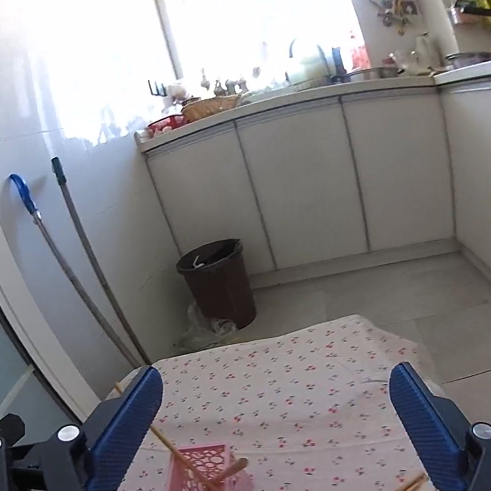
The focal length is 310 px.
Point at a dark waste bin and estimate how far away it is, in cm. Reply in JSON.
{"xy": [213, 270], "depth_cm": 103.0}
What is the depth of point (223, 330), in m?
1.08
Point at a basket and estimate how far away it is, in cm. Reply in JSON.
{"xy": [200, 109], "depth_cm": 110.6}
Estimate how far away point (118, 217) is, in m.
0.93
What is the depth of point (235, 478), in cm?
30.6
